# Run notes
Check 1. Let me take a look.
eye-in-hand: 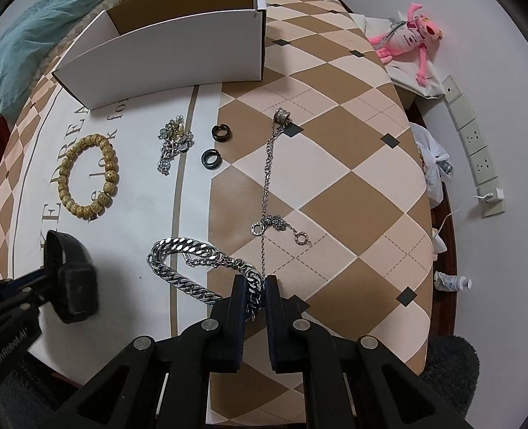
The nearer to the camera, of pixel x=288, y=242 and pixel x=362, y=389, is pixel x=362, y=389.
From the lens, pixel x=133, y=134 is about 5.9 inches away.
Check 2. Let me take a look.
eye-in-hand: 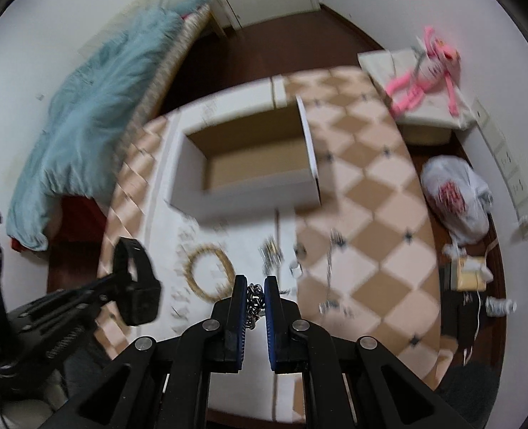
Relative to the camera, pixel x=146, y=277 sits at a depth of 5.7 inches.
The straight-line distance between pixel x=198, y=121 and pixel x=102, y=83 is 26.4 inches.
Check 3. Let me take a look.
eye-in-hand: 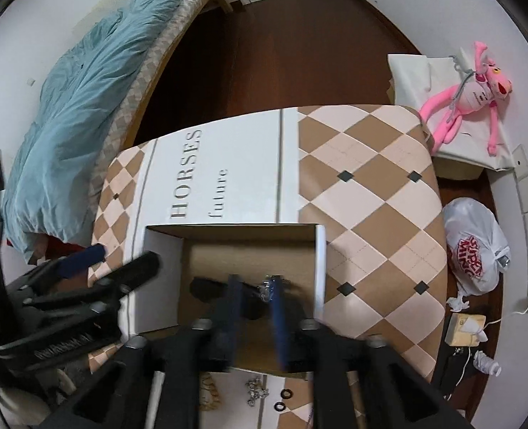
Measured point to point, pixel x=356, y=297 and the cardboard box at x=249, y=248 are 5.0 inches apart.
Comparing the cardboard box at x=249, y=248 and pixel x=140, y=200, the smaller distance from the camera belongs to the cardboard box at x=249, y=248.
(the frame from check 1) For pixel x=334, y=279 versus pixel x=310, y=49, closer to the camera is pixel x=334, y=279.
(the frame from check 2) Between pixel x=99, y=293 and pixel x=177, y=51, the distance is 45.7 inches.
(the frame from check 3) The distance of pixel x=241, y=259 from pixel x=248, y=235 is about 1.6 inches.
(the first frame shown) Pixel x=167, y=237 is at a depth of 5.2 inches.
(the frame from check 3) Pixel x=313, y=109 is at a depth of 10.6 inches.
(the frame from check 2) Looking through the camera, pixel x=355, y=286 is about 8.6 inches away.
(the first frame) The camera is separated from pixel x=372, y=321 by 4.8 inches.
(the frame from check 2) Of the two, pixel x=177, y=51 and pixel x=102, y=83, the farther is pixel x=177, y=51.
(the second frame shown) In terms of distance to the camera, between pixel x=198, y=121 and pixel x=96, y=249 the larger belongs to pixel x=96, y=249.
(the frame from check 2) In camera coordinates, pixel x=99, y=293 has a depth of 5.0 inches.
